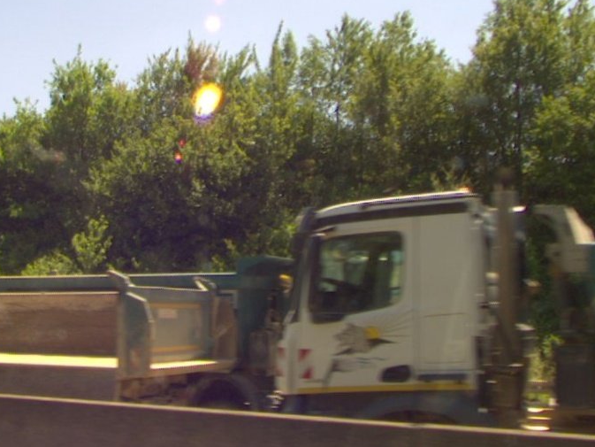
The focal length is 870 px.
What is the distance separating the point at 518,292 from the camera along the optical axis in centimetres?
846

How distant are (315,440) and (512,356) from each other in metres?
3.27

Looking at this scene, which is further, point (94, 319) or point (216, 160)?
point (216, 160)

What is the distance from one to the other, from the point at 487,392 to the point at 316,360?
5.24ft

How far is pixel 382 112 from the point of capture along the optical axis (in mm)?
35718

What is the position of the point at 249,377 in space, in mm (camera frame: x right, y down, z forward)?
(-773, 2354, 13803)

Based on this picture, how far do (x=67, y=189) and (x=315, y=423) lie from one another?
35.3m

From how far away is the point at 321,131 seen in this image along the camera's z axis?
1584 inches

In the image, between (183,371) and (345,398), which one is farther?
(183,371)

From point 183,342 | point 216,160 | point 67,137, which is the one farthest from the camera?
point 67,137

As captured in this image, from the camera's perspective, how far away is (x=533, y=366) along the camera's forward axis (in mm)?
9690

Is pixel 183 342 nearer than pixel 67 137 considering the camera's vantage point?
Yes

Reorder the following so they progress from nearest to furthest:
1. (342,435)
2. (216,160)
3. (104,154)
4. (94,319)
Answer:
(342,435) < (94,319) < (216,160) < (104,154)

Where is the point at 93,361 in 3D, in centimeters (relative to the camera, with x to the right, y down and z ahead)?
(-298, 193, 1231)

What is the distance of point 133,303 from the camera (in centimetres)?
1075

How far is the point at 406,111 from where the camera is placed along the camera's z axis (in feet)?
114

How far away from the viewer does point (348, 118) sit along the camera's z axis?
37.0 metres

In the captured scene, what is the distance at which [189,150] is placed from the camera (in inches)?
1385

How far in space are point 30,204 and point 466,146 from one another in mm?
19102

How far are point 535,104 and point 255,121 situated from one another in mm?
10722

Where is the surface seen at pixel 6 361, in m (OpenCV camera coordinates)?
(-4.10, 1.86, 11.71)

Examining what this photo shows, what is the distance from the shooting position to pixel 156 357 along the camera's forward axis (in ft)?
37.8

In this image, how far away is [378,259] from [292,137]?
103 feet
